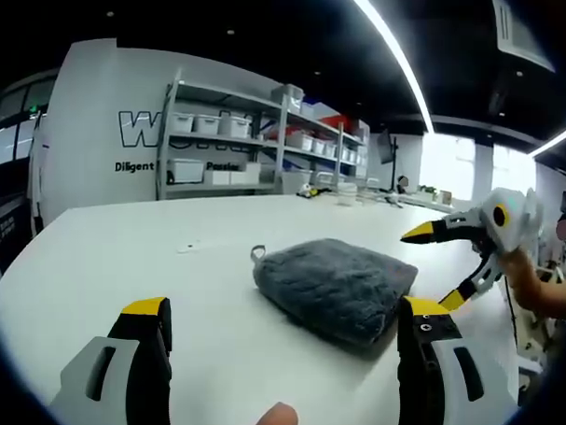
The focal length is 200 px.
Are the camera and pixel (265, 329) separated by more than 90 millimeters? Yes
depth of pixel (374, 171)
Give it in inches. I'd say 220.1 inches.
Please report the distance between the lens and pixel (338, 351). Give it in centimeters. 15.5 centimeters, roughly.
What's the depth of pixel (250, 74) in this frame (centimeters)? About 269.6 centimeters.
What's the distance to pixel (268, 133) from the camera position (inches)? Its depth is about 125.1 inches.
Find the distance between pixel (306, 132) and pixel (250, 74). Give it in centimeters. It comes to 167.1 centimeters.
